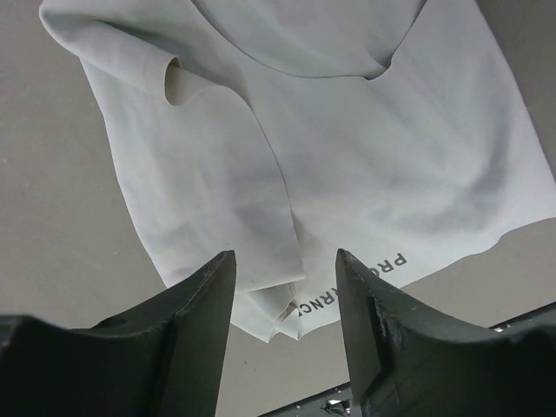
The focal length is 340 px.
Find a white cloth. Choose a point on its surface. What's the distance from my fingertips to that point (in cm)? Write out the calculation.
Where the fingertips would meet: at (284, 252), depth ≈ 14.9 cm
White cloth: at (315, 128), depth ≈ 16.2 cm
Forward = object depth - fingertip depth = 16.2 - 14.9 = 1.3 cm
Right of the fingertips ≈ 1.5 cm
Down from the fingertips ≈ -5.8 cm
Distance = sqrt(forward^2 + right^2 + down^2) = sqrt(1.3^2 + 1.5^2 + (-5.8)^2) = 6.1 cm
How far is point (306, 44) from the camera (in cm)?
14.7
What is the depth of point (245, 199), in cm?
18.7
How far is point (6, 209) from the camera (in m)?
0.229
